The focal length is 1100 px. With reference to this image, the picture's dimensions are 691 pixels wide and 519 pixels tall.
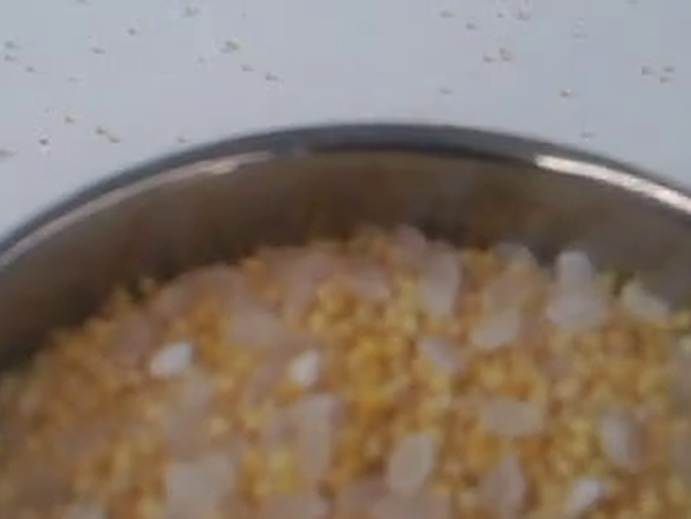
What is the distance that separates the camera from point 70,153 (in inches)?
8.48

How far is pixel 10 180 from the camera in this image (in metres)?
0.208

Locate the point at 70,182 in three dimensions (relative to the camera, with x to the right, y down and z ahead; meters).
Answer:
(-0.052, -0.015, 0.207)

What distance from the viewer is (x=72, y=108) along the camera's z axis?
22.6cm

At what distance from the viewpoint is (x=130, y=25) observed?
0.252 m

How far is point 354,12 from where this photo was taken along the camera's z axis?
0.853ft

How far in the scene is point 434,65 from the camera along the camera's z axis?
0.243m

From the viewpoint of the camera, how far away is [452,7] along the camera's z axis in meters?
0.263

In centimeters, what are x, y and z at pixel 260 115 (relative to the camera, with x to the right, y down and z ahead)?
(-1.8, -3.0, 22.7)

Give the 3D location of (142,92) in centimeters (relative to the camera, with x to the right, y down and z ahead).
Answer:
(-4.3, -3.5, 23.1)

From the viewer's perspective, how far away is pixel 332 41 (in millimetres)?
250

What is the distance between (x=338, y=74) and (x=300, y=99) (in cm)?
1.3

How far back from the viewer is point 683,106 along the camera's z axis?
0.771ft
